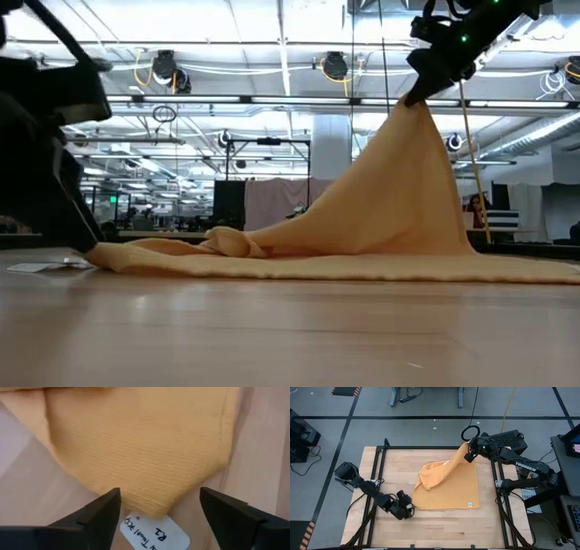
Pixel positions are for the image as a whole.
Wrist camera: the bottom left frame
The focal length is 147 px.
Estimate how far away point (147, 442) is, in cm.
14.2
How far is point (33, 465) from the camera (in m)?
0.138
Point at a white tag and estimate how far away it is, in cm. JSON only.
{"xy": [154, 533], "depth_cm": 11.7}
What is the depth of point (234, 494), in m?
0.129
